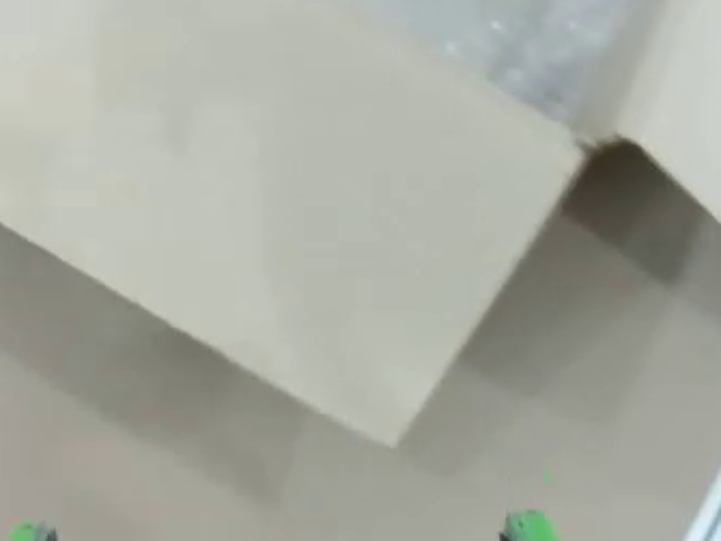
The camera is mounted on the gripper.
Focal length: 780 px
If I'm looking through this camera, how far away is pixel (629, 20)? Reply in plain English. Pixel (629, 20) appears at a camera distance of 31.0 centimetres.
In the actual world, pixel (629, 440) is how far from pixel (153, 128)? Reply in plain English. The vector from pixel (629, 440) to pixel (153, 128) has a length of 25.7 centimetres.
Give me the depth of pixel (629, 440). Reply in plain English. Pixel (629, 440) has a depth from the camera of 35.5 centimetres.
